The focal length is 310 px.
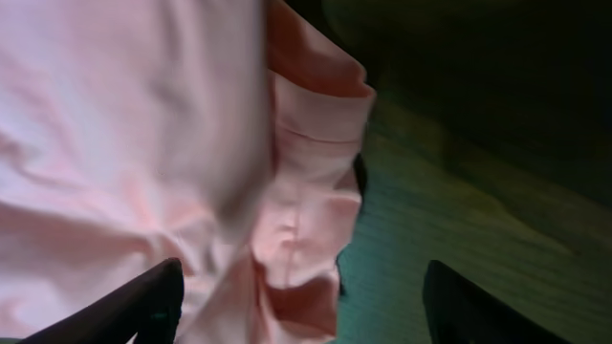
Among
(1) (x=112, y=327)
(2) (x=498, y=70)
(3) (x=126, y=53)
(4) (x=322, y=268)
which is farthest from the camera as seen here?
(4) (x=322, y=268)

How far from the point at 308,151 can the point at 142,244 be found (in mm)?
72

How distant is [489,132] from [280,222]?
0.090 m

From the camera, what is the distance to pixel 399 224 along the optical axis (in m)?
0.137

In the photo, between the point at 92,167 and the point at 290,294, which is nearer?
the point at 92,167

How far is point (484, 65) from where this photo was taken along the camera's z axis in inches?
4.52

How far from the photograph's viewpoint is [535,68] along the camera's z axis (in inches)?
4.41

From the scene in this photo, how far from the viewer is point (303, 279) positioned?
14.0cm

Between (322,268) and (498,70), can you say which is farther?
(322,268)

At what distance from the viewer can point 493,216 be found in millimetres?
128

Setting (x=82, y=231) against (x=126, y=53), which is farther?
(x=82, y=231)

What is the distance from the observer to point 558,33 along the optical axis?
108 mm

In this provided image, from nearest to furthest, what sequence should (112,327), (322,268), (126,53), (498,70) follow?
(112,327) → (126,53) → (498,70) → (322,268)

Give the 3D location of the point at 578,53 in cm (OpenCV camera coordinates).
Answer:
(9.7, -4.1, 10.9)

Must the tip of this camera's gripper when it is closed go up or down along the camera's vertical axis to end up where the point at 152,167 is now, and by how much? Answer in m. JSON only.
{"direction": "up", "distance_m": 0.036}

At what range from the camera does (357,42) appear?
12.1cm

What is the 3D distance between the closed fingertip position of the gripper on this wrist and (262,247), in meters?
0.043

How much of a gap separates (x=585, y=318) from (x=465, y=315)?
106 millimetres

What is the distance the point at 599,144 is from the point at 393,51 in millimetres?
84

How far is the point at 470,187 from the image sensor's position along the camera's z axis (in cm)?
12.7

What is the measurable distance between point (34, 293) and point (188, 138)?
96mm

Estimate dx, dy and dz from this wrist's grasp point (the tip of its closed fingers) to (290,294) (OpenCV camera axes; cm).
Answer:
(-0.6, 2.2, 4.7)

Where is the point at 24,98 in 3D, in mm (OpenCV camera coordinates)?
(-94, -24, 103)

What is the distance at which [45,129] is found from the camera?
0.107m

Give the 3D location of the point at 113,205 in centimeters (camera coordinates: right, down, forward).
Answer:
(-7.0, 1.3, 11.4)

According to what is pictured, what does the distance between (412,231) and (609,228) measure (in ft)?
0.243

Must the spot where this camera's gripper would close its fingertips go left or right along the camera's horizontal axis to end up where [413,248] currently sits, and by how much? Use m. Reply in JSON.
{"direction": "right", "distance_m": 0.050}
